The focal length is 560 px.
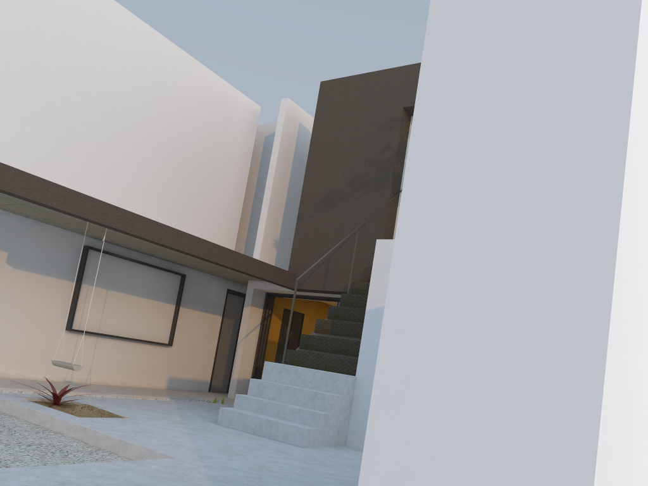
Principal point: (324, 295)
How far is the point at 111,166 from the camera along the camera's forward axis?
28.4ft

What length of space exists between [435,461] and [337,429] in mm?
4623

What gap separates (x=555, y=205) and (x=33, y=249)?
800 cm

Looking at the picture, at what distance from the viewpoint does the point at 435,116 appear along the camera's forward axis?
1.36m

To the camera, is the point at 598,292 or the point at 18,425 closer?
the point at 598,292

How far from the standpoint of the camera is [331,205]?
9.29m

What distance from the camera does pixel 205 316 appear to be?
10.5 metres

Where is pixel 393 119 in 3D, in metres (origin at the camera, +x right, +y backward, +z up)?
(1.11, -8.94, 2.82)

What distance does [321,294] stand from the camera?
9609 mm

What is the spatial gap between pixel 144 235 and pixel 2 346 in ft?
8.53

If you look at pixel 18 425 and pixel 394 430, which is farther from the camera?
pixel 18 425

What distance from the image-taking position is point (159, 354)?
9.66 metres

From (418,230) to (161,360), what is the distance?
8985mm

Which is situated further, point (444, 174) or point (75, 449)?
point (75, 449)

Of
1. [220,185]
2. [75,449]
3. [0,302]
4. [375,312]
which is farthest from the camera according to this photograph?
[220,185]

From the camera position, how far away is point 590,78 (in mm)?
1173

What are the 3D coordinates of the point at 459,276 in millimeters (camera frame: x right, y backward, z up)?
(303, -1249, 42)

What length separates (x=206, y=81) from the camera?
10.1 m

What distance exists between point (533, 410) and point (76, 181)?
839cm

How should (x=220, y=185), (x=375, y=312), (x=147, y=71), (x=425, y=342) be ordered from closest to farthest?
1. (x=425, y=342)
2. (x=375, y=312)
3. (x=147, y=71)
4. (x=220, y=185)

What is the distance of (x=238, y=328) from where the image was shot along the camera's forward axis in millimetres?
11301

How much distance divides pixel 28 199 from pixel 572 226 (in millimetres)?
5891

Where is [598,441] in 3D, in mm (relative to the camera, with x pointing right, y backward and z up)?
(509, -1037, -270)
